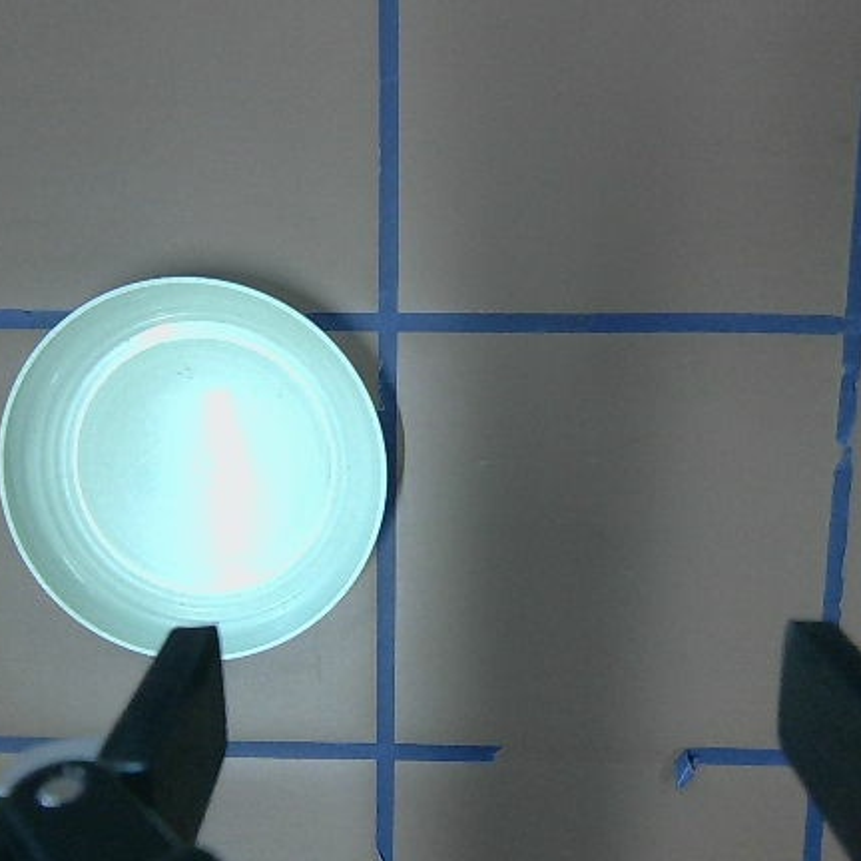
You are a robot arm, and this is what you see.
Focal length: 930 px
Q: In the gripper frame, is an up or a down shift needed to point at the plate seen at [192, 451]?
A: Down
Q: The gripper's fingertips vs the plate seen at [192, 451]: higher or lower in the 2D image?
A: Lower
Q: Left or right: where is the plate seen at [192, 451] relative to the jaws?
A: Left
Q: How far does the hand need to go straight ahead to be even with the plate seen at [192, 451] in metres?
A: 0.325 m
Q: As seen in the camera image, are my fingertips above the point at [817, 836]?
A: Yes
